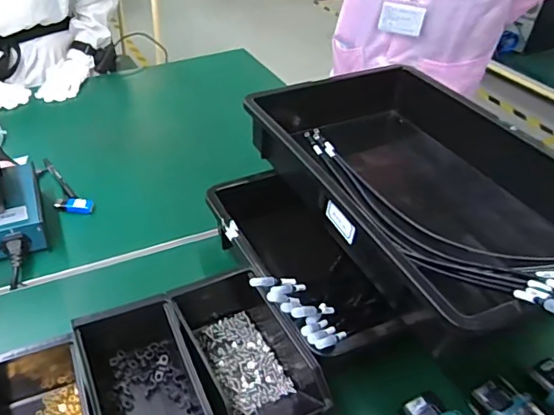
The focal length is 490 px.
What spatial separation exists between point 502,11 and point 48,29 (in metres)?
0.981

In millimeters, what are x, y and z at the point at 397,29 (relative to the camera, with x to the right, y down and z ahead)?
(257, -400, 1160)

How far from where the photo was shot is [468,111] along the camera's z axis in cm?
73.6

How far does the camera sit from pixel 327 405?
1.593ft

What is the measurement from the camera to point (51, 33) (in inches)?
40.82

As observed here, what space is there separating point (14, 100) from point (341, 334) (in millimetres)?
827

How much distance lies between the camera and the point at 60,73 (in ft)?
3.355

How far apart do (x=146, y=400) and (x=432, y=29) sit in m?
0.988

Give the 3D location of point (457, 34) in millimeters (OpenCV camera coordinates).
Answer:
(371, -372, 1132)

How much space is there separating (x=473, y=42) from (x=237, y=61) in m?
0.515

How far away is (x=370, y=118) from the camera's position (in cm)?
88.4

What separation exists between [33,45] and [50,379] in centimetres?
79.7

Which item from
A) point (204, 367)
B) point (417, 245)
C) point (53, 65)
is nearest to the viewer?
point (204, 367)

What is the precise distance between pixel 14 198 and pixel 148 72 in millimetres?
639

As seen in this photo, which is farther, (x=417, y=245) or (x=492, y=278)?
(x=417, y=245)

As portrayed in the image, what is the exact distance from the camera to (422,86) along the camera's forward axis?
79.0 centimetres

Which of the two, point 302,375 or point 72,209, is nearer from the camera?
point 302,375

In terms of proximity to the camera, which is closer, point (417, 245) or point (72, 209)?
point (417, 245)

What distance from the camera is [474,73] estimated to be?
1215 mm

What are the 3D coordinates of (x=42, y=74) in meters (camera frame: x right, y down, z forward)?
(-0.534, -0.302, 1.020)

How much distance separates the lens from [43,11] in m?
0.951

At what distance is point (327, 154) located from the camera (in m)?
0.737

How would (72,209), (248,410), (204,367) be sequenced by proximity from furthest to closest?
(72,209)
(248,410)
(204,367)
